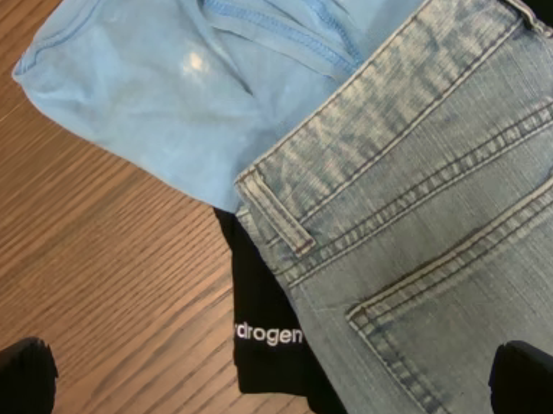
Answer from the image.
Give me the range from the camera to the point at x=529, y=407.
roughly 8.3 centimetres
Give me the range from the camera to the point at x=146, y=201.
roughly 28.9 centimetres
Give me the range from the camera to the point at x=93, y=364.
roughly 28.7 centimetres
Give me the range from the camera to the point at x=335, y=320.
roughly 24.4 centimetres
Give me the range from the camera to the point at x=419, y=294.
roughly 23.3 centimetres
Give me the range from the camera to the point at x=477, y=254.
roughly 22.6 centimetres
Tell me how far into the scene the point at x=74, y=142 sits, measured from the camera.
roughly 29.6 centimetres
